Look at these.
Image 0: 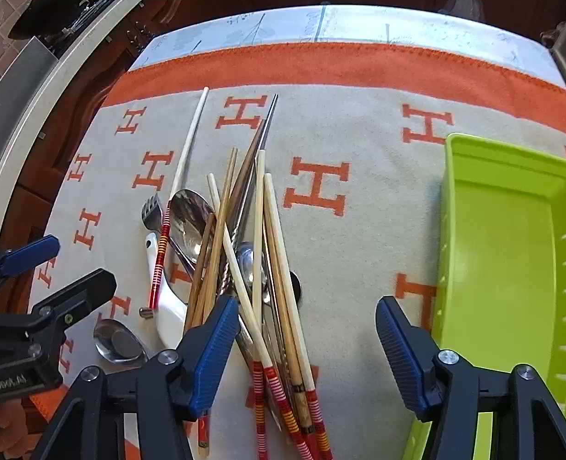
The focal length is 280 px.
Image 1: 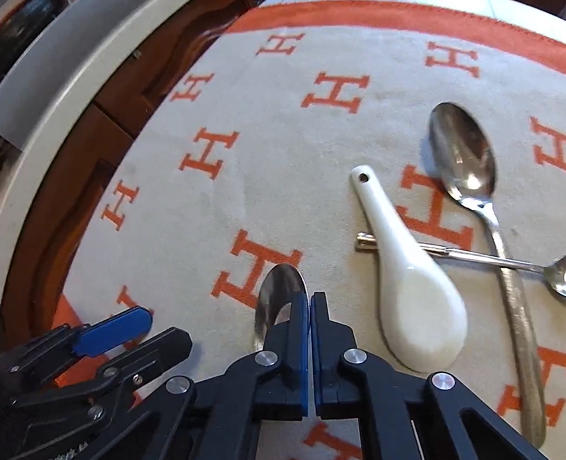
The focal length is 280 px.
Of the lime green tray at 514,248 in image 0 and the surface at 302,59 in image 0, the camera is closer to the lime green tray at 514,248 in image 0.
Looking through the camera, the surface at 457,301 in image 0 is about 15.4 cm away.
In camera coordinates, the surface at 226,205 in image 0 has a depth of 20.4 cm.
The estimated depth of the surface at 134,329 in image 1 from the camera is 15.9 cm.
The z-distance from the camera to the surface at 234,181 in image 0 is 23.1 cm.
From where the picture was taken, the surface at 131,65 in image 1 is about 30.3 cm away.
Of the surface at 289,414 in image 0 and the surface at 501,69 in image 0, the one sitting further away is the surface at 501,69 in image 0.
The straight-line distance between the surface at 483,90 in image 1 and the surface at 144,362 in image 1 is 26.4 cm.
